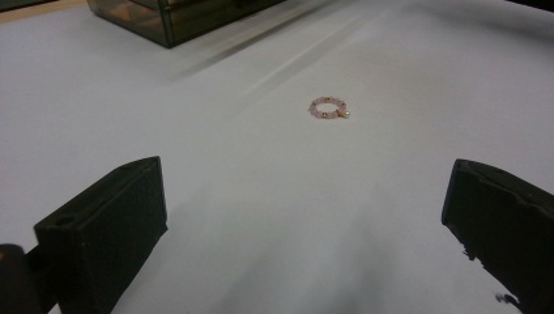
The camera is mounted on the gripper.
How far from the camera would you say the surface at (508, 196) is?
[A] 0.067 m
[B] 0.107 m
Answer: A
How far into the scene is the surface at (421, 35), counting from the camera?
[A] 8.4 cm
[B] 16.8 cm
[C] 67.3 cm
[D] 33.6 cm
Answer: D
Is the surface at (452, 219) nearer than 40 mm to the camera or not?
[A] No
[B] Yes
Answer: A
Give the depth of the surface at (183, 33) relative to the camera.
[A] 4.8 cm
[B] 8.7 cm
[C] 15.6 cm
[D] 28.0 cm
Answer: D
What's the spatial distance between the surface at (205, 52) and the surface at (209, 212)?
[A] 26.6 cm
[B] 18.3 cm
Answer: B
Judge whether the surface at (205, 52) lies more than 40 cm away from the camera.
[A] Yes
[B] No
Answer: B
